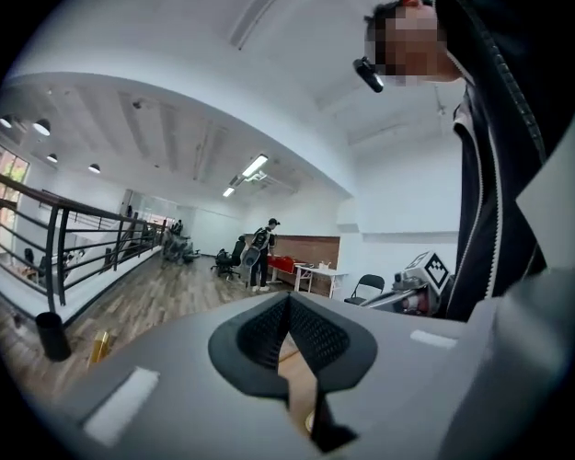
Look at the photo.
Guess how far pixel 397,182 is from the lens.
74.8 in
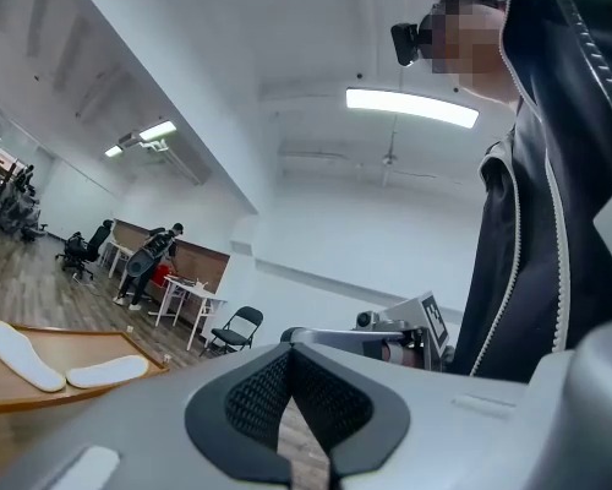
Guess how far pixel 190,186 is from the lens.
145.8 in
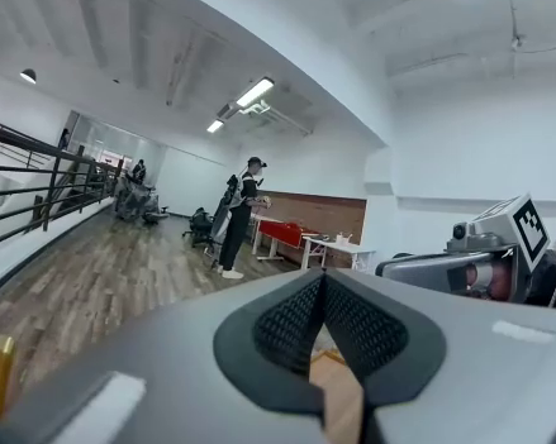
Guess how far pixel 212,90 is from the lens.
149.5 in
